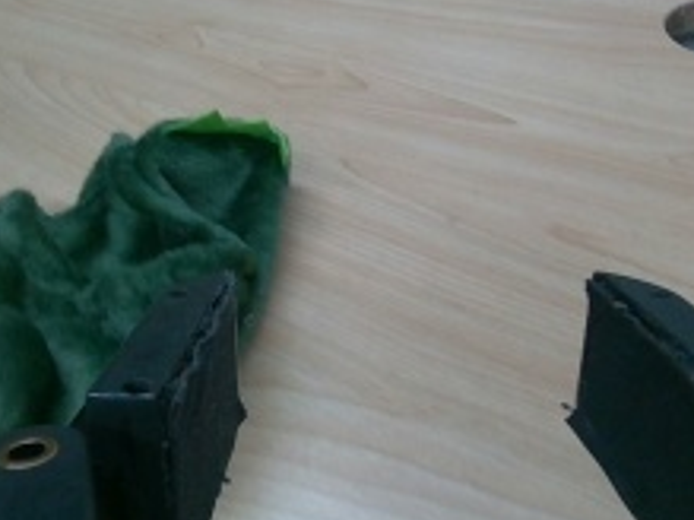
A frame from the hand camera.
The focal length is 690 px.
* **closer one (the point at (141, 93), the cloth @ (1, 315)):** cloth @ (1, 315)
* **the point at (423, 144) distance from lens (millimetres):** 291
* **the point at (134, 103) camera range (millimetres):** 335
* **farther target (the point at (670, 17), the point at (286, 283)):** point at (670, 17)
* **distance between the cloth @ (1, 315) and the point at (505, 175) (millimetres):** 189
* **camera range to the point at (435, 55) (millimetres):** 333
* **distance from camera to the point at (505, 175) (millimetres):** 272
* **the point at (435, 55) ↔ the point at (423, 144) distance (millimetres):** 66
